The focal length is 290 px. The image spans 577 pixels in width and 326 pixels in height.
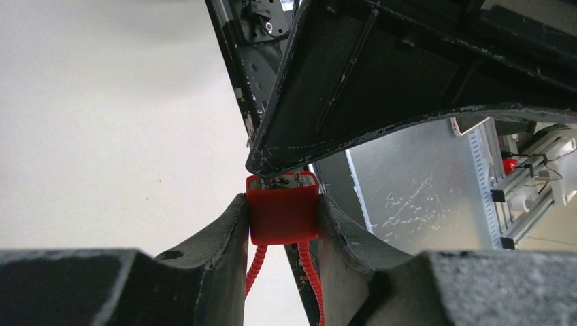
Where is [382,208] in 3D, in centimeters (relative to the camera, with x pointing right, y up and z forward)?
(15.4, -7.4, 48.8)

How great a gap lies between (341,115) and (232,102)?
0.273m

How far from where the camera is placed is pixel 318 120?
11.7 cm

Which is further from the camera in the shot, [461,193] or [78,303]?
[461,193]

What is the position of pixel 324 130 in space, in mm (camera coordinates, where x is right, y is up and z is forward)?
(14, 14, 118)

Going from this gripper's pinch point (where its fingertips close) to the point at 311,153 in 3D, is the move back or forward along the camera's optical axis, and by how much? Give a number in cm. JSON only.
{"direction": "back", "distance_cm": 2.7}

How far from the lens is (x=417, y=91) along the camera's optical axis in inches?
4.16

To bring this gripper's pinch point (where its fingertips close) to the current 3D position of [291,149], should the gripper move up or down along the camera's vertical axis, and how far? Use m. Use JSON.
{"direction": "up", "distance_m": 0.024}

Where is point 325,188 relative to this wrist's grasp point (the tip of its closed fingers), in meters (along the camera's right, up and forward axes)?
(0.053, -0.019, 0.278)

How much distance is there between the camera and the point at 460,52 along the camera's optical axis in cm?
9.4

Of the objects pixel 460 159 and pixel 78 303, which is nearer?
pixel 78 303

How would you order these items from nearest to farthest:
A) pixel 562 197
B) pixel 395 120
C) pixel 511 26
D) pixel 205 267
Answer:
pixel 205 267 → pixel 511 26 → pixel 395 120 → pixel 562 197

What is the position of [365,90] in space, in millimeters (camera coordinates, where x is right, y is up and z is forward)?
(28, 27, 109)

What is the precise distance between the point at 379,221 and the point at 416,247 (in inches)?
4.36

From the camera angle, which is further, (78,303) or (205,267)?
(205,267)

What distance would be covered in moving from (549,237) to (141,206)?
1678 millimetres

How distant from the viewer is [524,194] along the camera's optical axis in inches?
29.17

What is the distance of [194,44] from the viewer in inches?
13.50

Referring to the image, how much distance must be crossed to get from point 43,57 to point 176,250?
1.001 ft

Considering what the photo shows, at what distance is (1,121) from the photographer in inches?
10.06

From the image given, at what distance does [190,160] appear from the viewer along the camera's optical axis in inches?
13.27

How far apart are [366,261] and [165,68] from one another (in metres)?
0.330

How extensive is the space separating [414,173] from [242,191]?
1.084ft

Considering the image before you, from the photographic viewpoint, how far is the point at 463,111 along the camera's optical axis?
0.102m

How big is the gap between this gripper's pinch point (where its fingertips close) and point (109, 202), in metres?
0.234

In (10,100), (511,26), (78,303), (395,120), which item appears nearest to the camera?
(78,303)

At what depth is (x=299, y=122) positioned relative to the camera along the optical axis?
119 mm
